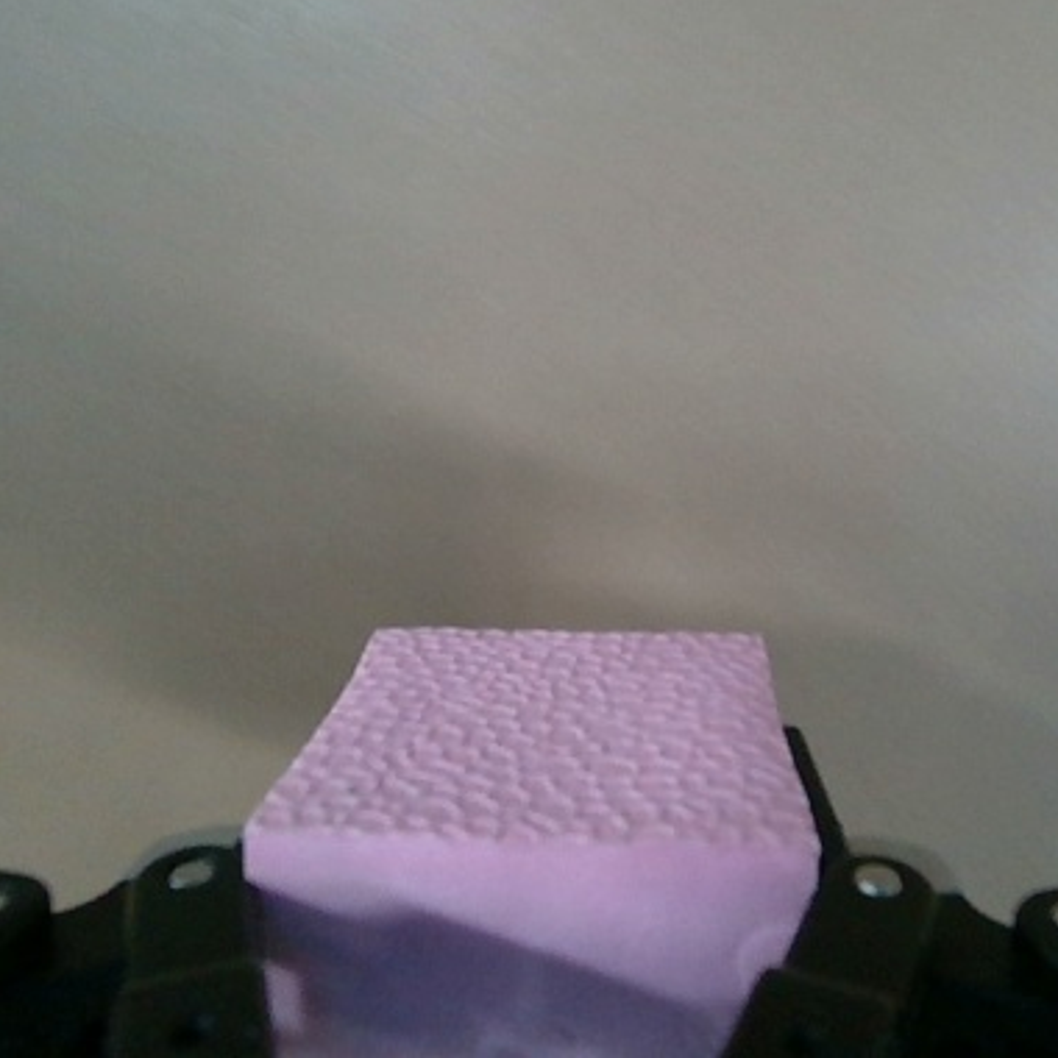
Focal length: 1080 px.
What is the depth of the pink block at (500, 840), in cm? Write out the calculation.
Real span ≈ 6.2 cm
Edges: (246, 840), (817, 840)
Apparent span = 817 − 246 = 571 px
Distance from the camera = focal length × real span / apparent span = 1080 × 6.2 / 571 = 11.7 cm
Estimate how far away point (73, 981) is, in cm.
10.4
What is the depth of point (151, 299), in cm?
22.7
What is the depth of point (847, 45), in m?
0.213
